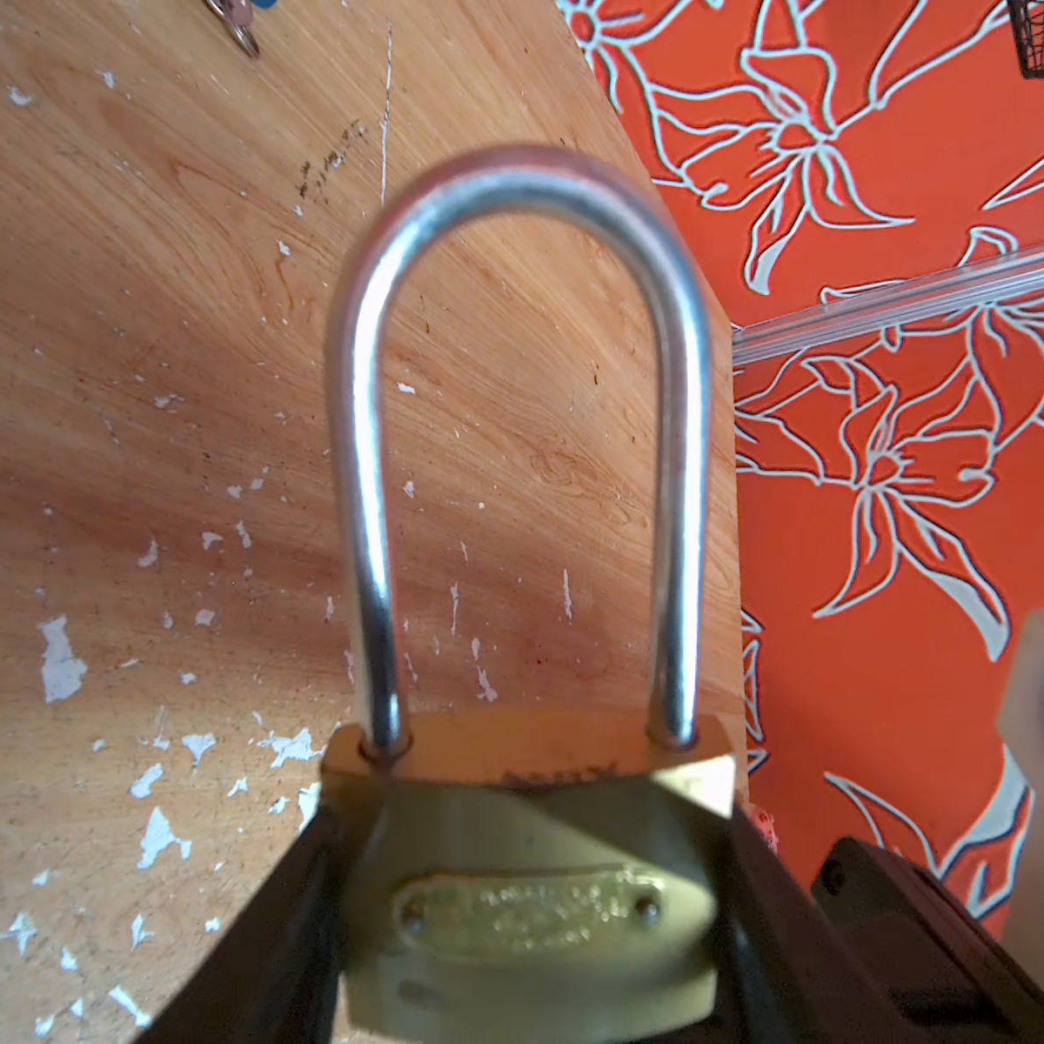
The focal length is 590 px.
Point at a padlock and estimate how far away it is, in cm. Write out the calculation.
Location: (536, 828)
Edges: (348, 595), (700, 595)
Size in pixels = 700 - 348 = 352 px
True size ≈ 4.5 cm
Depth = focal length × true size / size in pixels = 590 × 4.5 / 352 = 7.5 cm
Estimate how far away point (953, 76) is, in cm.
49.9
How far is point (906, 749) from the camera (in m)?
0.607
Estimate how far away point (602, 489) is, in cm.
41.6
